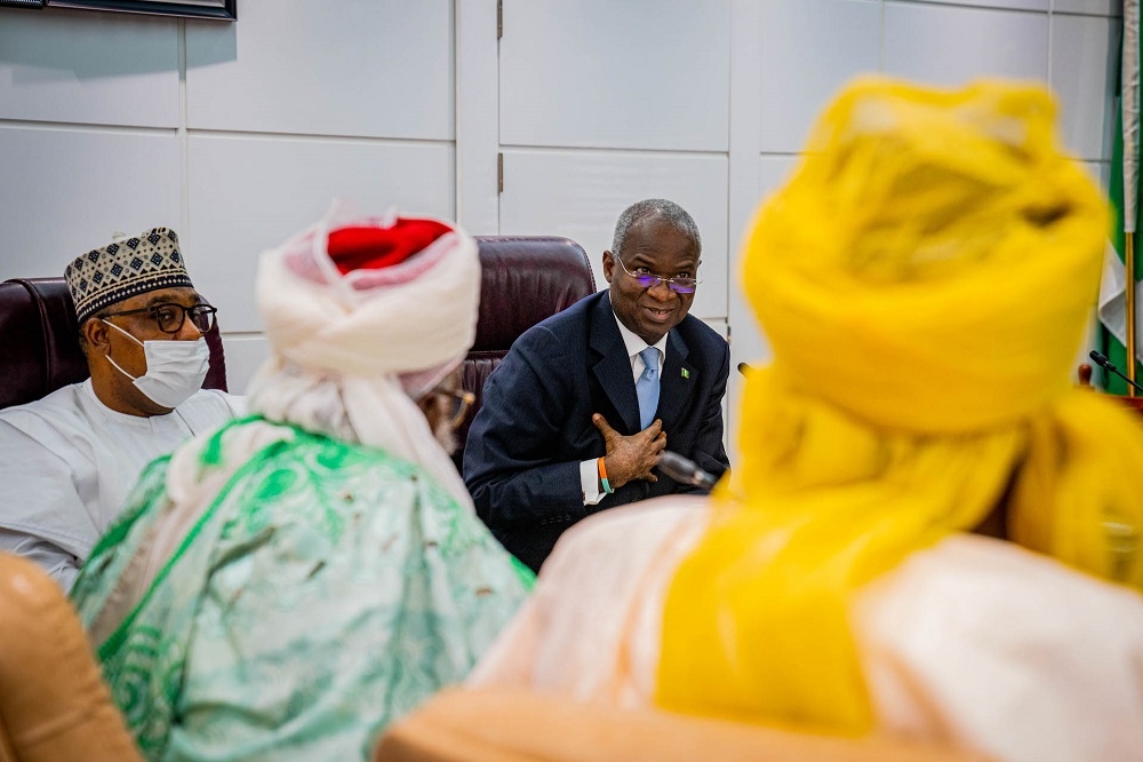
the black eyeglasses at [175, 316] actual length: 0.6 feet.
the white turban at [366, 338] width, estimated: 0.8 feet.
viewer distance to the man in dark suit at [601, 391]: 9.0 feet.
